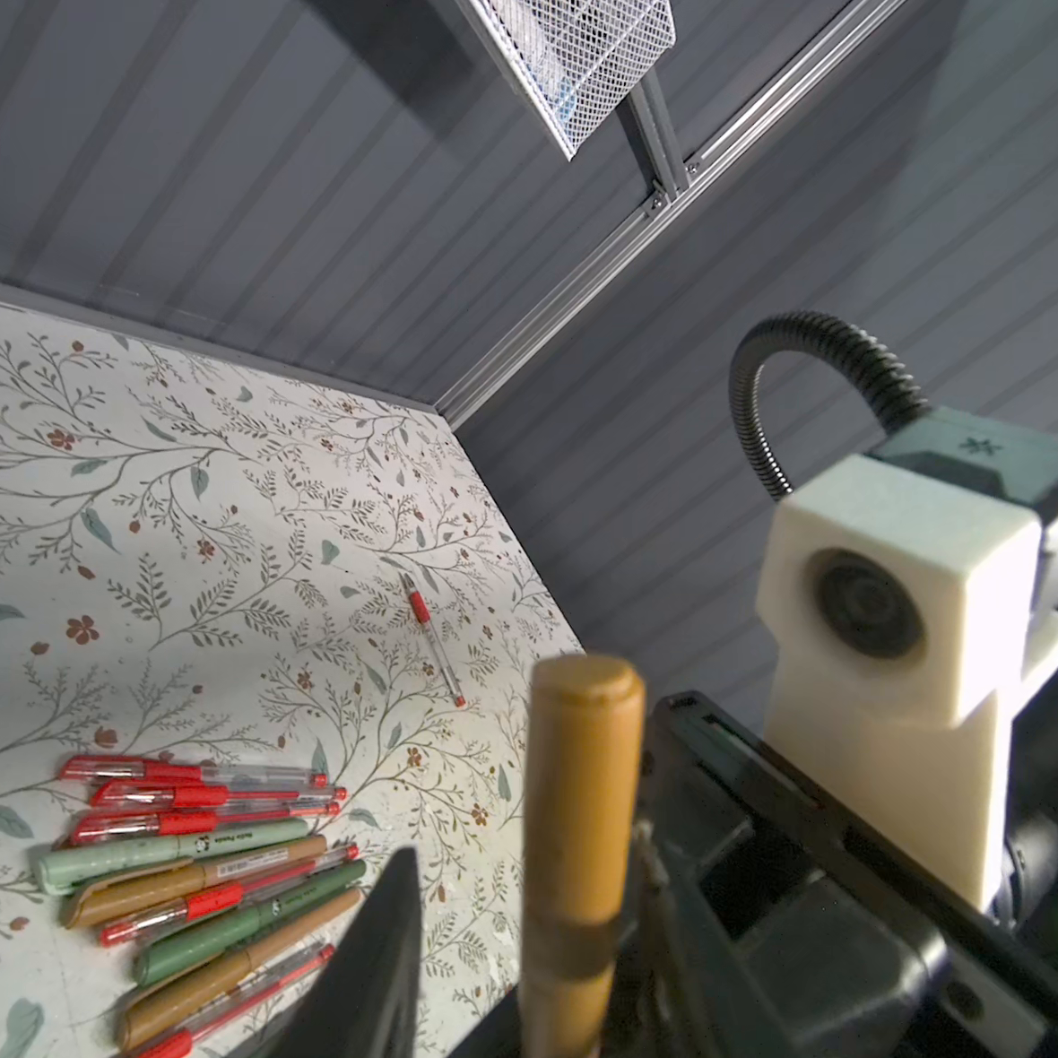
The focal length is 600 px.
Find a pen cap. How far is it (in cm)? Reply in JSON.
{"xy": [188, 947], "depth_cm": 27.9}
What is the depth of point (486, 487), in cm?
98.1
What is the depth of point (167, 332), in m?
0.534
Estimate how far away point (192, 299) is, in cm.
55.6
